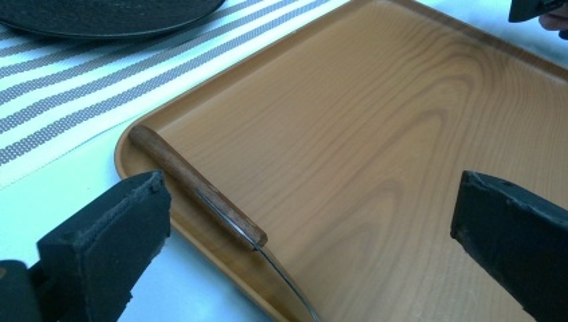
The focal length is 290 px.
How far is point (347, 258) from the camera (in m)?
0.149
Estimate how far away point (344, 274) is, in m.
0.144
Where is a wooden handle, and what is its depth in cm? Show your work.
Location: (146, 138)
Endpoints: (189, 195), (205, 179)
Size in the image = sqrt((205 - 189)**2 + (195 - 179)**2) = 23 px
True size ~ 1.2 cm
Distance from the camera = focal length * true size / size in the image = 290 * 1.2 / 23 = 15.1 cm
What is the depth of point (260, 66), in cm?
23.6
